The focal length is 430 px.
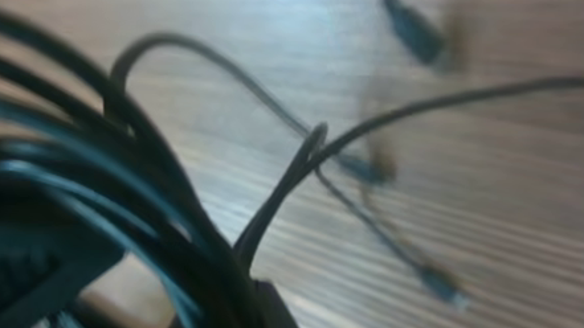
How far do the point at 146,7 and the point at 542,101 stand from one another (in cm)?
24.4

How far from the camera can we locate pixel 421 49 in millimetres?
214

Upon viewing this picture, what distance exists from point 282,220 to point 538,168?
5.64 inches

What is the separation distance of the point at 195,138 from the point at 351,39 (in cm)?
13.2

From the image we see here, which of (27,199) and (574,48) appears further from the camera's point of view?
(574,48)

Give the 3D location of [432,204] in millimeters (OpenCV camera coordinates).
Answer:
(71, 20, 233)

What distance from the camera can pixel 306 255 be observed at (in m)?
0.282

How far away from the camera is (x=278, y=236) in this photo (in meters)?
0.289

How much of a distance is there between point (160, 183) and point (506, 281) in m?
0.207

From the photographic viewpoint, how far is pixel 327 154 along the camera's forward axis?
0.254 meters

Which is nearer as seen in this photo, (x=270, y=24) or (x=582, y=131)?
(x=582, y=131)

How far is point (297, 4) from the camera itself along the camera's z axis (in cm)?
23.7

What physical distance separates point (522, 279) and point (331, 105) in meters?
0.127

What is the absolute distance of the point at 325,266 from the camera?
278 millimetres

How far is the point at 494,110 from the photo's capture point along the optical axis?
0.679 feet

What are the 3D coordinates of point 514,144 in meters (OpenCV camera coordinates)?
(0.100, -0.009, 0.207)

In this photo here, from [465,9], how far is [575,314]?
0.148 metres

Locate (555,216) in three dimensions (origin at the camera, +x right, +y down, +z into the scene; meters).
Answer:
(0.117, 0.023, 0.209)

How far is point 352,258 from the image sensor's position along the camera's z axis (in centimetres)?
26.6

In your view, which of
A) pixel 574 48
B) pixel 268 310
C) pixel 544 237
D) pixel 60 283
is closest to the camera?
pixel 268 310

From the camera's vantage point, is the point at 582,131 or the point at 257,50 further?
the point at 257,50

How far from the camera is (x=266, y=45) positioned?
25.3cm

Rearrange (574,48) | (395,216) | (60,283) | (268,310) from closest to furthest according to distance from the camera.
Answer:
(268,310) → (60,283) → (574,48) → (395,216)
